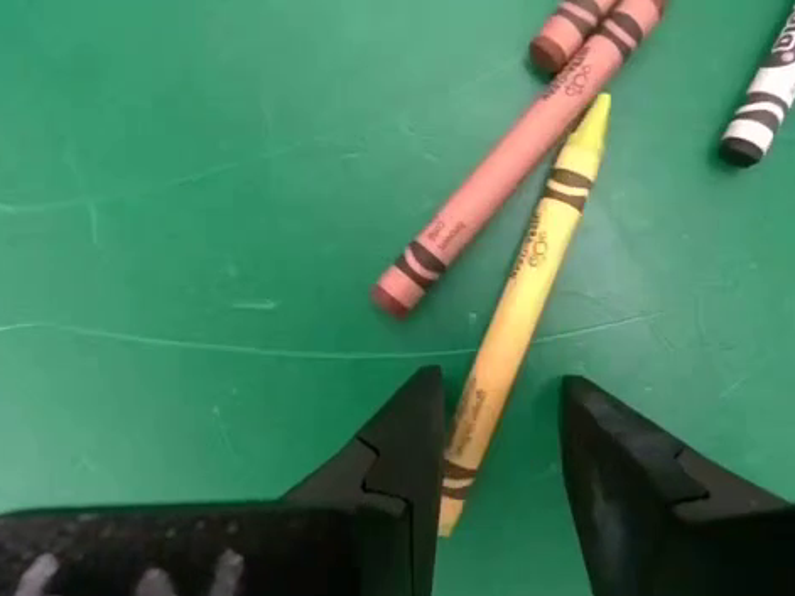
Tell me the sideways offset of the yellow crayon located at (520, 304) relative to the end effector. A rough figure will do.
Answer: right 3 mm
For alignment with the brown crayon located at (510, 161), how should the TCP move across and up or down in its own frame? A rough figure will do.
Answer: right 1 mm, then up 45 mm
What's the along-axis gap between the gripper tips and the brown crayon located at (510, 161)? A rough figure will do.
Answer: 11 mm
